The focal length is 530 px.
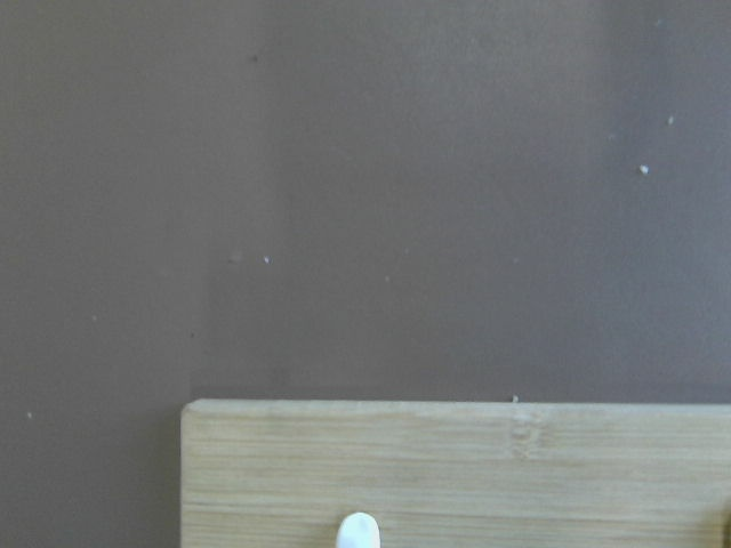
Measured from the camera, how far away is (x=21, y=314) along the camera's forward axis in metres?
0.258

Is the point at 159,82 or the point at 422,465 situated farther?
the point at 159,82

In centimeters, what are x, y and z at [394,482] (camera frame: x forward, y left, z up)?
(21.5, -1.1, -8.5)

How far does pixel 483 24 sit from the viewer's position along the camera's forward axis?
235 mm

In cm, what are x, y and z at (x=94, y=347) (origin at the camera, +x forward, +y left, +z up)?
(25.3, 13.0, -3.6)

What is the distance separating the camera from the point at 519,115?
231 millimetres

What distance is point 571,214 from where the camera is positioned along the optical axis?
0.227 metres

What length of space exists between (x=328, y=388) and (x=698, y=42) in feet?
0.716

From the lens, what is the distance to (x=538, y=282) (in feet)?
0.747

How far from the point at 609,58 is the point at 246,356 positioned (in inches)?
8.17

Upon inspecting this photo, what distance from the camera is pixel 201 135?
249 mm

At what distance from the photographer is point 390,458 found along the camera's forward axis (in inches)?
8.47

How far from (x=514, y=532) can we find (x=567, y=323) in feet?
0.286

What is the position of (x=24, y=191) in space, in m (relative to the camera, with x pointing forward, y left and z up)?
(0.260, 0.169, 0.040)

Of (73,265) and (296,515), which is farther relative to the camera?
(73,265)

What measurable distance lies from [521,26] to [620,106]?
0.182 feet

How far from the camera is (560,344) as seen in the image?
0.740 ft

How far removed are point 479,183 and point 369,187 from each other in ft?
0.159

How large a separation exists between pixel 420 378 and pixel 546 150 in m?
0.114

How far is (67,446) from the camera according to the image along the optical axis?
0.253 m

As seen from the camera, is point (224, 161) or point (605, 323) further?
point (224, 161)
